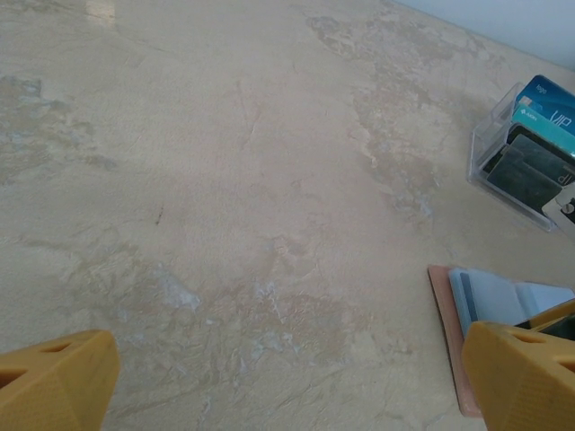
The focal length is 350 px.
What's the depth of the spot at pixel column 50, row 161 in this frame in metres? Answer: 0.215 metres.
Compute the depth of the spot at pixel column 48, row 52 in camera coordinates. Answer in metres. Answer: 0.259 metres.
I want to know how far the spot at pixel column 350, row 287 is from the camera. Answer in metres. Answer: 0.243 metres.
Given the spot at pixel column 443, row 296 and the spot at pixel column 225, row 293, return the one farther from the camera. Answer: The spot at pixel column 443, row 296.
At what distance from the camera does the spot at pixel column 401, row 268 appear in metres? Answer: 0.267 metres.
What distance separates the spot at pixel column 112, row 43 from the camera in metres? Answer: 0.287 metres.
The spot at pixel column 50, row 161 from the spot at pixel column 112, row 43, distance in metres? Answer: 0.130 metres.
